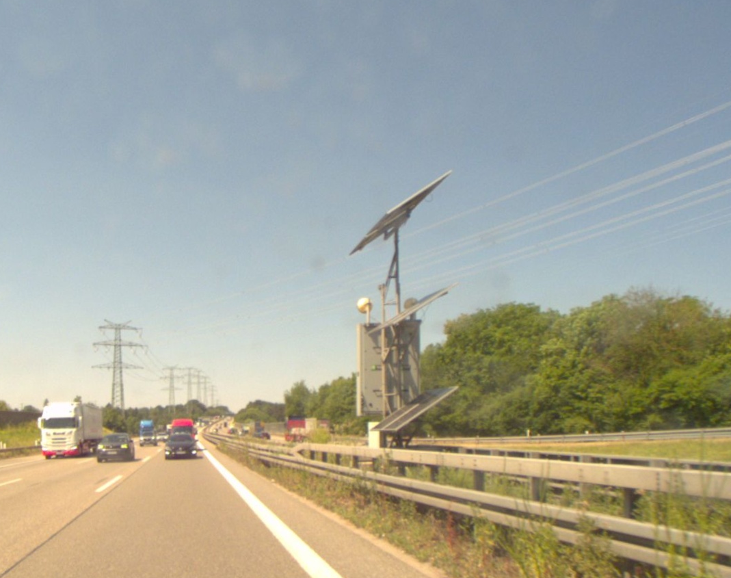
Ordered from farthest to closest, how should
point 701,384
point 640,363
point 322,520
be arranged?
point 640,363
point 701,384
point 322,520

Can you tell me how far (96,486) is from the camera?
17.1m

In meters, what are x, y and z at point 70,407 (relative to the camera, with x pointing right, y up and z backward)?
(-19.30, -7.23, -37.72)

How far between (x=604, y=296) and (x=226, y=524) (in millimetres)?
75654

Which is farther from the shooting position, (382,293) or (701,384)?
(701,384)

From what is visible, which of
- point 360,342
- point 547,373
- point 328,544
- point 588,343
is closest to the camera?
point 328,544

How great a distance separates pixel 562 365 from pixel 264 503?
65.1 m

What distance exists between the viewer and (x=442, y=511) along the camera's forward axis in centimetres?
845

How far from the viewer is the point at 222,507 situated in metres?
12.6

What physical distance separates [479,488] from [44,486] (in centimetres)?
1472

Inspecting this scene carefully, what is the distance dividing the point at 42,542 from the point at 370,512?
5.56 metres

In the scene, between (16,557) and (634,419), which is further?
(634,419)

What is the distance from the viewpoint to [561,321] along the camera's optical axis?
8413 cm

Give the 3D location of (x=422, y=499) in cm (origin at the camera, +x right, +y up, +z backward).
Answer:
(80, -294, -899)

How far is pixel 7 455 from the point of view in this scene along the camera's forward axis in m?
38.8

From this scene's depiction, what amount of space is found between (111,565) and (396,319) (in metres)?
8.54

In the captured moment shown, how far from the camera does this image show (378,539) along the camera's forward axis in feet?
28.9

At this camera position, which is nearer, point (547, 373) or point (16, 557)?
point (16, 557)

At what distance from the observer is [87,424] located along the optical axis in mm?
40349

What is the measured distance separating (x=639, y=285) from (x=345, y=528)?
62.8m

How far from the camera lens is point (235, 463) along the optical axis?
28.2 metres

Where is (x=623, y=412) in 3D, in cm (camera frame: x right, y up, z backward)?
(2330, -1230, -6746)

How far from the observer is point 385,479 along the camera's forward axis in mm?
10742
